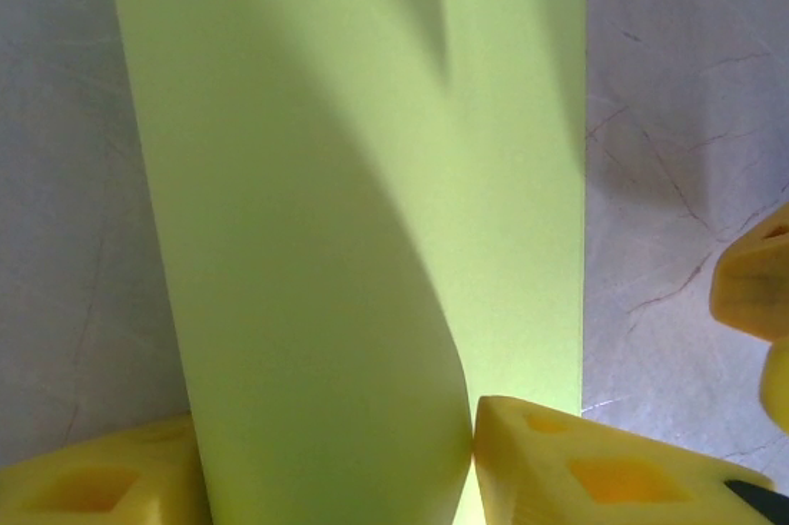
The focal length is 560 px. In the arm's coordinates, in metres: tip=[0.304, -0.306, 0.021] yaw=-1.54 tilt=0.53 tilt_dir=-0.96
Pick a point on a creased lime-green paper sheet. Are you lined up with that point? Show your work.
Creased lime-green paper sheet: pixel (355, 42)
Spot straight below the gripper: (350, 427)
Offset right in the picture ≈ -0.001 m
Offset up in the picture ≈ 0.060 m
Picture right, in the arm's axes = (cos(yaw), sin(yaw)) = (cos(-1.54), sin(-1.54)) = (0.031, -1.000)
Picture up, in the arm's axes = (-sin(yaw), cos(yaw)) = (1.000, 0.031)
Move = offset right × picture right + offset up × picture up = -0.001 × (0.031, -1.000) + 0.060 × (1.000, 0.031) = (0.060, 0.003) m
Goal = tip + move = (0.304, -0.306) + (0.060, 0.003) = (0.364, -0.303) m
Distance to move = √(0.060² + 0.003²) = 0.060 m
Lined up (within 0.02 m)? 0.060 ≥ 0.02, so no
